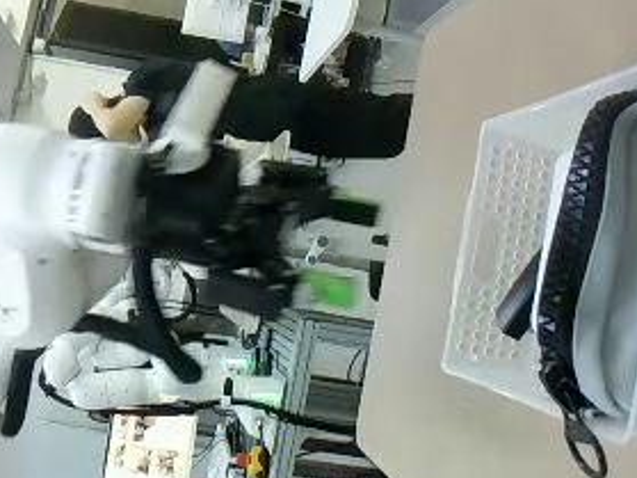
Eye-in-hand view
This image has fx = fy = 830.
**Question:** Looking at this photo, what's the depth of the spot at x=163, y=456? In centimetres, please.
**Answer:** 327.6 cm, roughly.

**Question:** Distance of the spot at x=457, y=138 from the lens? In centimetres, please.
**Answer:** The spot at x=457, y=138 sits about 95.6 cm away.

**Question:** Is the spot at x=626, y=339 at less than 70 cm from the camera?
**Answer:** yes

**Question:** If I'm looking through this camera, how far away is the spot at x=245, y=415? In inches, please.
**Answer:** About 103.8 in from the camera.

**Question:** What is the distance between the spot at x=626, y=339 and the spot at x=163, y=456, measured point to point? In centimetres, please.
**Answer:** The distance is about 307.4 cm.

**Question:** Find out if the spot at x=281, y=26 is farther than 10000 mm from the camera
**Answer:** no

